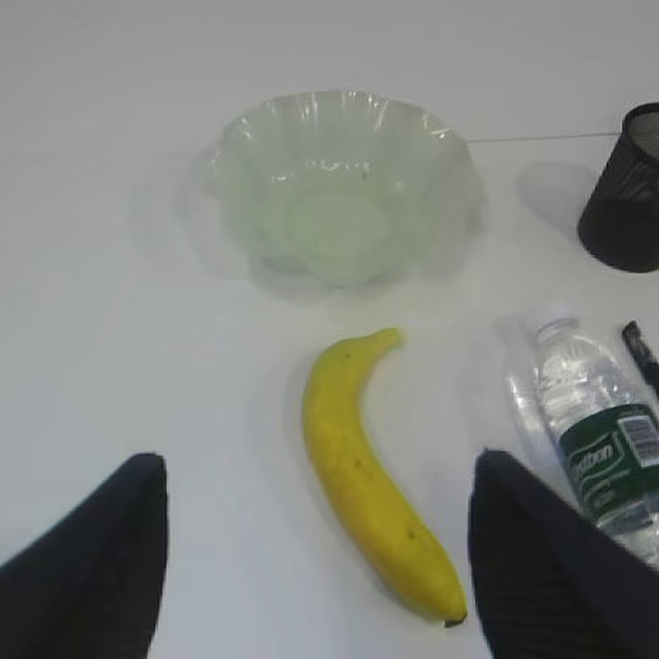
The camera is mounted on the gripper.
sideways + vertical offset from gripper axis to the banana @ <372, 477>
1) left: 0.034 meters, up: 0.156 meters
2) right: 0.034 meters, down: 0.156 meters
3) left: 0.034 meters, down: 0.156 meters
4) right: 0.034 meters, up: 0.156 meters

2)

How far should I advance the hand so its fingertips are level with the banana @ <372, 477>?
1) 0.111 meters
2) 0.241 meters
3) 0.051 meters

2)

